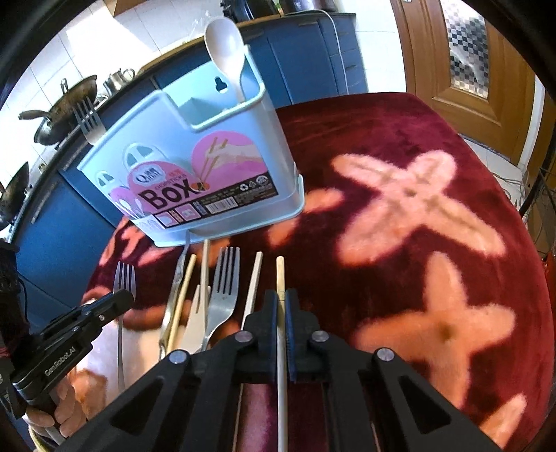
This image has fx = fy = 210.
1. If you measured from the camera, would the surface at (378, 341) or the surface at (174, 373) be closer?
The surface at (174, 373).
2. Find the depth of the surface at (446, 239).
0.118 meters.
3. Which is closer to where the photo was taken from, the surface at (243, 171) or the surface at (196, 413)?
The surface at (196, 413).
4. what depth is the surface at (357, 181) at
0.180 meters.
